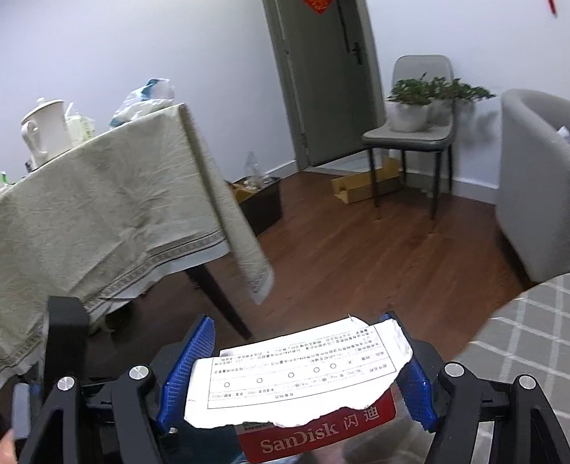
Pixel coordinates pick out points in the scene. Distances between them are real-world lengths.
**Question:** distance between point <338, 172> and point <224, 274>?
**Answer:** 1336 mm

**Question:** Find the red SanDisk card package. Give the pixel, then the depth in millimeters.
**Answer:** <319, 426>, 93 mm

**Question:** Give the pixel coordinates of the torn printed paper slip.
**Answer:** <296, 371>

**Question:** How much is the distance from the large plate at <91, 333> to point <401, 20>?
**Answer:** not visible

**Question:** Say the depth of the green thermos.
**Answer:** not in view

